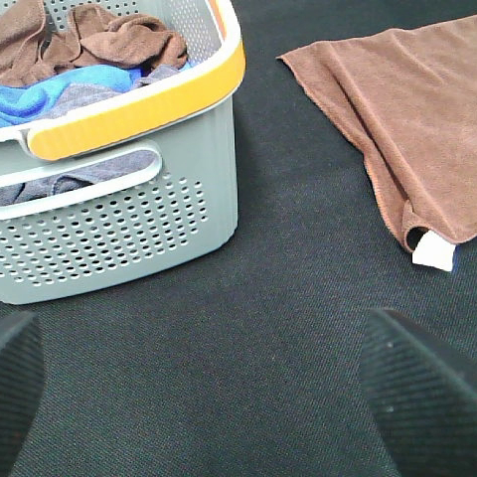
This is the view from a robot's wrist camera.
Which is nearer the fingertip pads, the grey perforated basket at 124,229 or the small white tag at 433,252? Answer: The closer one is the grey perforated basket.
